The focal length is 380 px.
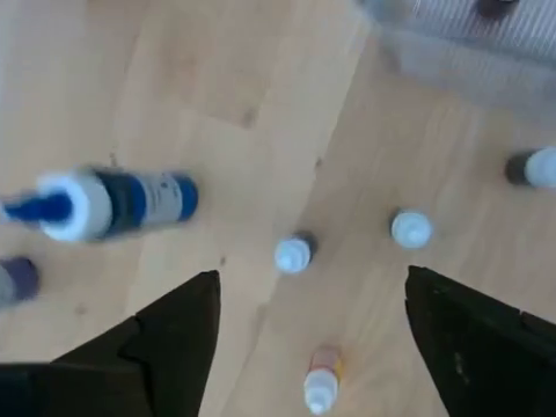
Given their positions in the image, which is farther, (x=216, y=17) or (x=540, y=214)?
(x=216, y=17)

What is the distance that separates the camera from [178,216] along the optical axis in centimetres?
22.0

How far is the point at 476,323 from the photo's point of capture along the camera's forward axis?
7.3 centimetres

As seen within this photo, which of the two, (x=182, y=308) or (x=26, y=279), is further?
(x=26, y=279)

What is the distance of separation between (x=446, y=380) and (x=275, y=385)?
0.173m

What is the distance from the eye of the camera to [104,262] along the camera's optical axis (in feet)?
0.842

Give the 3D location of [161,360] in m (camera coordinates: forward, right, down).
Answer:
(0.064, -0.020, 0.026)

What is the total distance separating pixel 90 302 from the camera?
10.31 inches

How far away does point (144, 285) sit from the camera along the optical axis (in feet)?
0.824

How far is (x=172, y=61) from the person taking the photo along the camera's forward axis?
23.3cm

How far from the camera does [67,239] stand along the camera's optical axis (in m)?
0.154

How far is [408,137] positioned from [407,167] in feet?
0.054

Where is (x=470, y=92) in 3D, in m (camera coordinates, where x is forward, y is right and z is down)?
(0.197, 0.101, -0.061)

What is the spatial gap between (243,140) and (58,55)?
5.67 inches

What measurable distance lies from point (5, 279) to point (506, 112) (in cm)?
31.7

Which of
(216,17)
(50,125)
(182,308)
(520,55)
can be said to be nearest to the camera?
(182,308)

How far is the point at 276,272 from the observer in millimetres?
230

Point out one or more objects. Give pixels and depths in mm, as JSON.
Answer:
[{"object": "white-capped bottle", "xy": [293, 254], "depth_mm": 199}]
